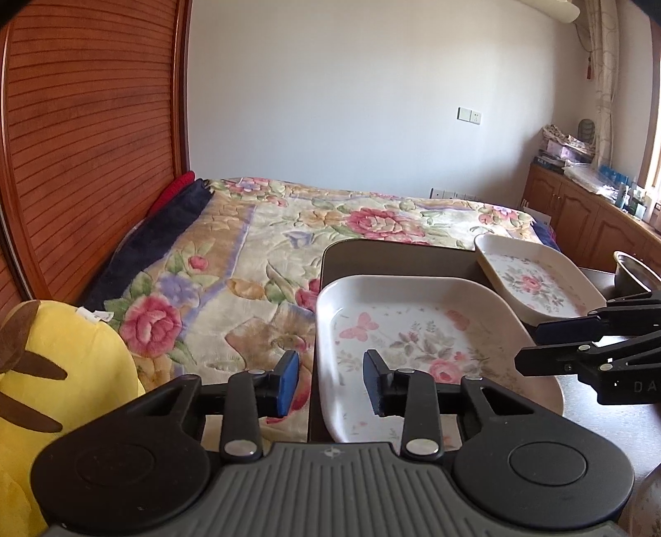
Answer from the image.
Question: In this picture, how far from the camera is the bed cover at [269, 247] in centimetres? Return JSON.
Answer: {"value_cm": 79}

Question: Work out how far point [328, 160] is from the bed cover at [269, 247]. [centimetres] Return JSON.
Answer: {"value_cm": 132}

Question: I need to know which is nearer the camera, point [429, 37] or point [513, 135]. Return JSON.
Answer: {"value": "point [429, 37]"}

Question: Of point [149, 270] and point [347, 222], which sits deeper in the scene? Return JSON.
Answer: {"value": "point [347, 222]"}

